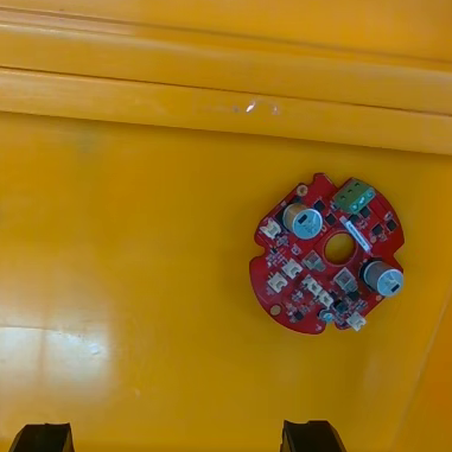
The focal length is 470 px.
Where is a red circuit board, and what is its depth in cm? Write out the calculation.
Position in the image: (381, 227)
Edges: (268, 313), (384, 197)
Span in pixels = √((384 - 268)² + (313 - 197)²) = 164 px
Physical span ≈ 9.0 cm
Distance = focal length × physical span / span in pixels = 470 × 9.0 / 164 = 25.8 cm
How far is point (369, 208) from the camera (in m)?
0.256
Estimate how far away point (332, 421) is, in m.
0.319
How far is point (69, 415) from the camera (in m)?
0.304
